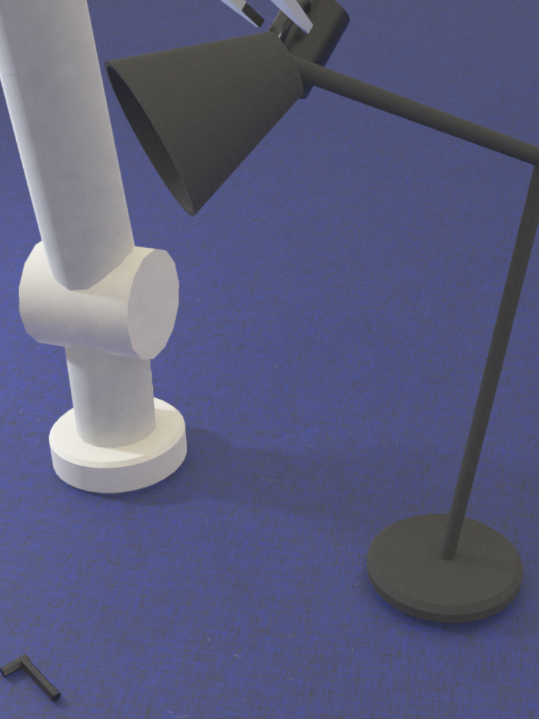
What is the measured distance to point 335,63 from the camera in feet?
8.079

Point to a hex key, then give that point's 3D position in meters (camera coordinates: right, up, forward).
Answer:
(33, 674), at (-0.170, -0.226, 0.737)

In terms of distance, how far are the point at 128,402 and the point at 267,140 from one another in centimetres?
109.5

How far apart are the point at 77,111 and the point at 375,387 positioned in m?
0.464

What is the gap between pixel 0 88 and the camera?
2.350 meters

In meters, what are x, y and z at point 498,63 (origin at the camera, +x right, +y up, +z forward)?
(0.536, 0.692, 2.405)

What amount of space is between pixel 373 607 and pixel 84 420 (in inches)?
12.56

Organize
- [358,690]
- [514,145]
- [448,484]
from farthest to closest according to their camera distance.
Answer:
[448,484], [358,690], [514,145]

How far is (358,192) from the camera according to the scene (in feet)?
5.399

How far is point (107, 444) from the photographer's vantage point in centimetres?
94.4

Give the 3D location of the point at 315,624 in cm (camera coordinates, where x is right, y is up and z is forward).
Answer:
(3.5, -20.2, 78.2)

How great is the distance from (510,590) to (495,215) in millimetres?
856

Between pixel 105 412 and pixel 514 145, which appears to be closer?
pixel 514 145

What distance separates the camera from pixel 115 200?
83.8 cm

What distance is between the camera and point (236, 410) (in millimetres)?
1063

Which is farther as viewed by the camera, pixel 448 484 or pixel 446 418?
pixel 446 418

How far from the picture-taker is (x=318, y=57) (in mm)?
1229

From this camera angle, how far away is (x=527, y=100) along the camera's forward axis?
210.3 centimetres
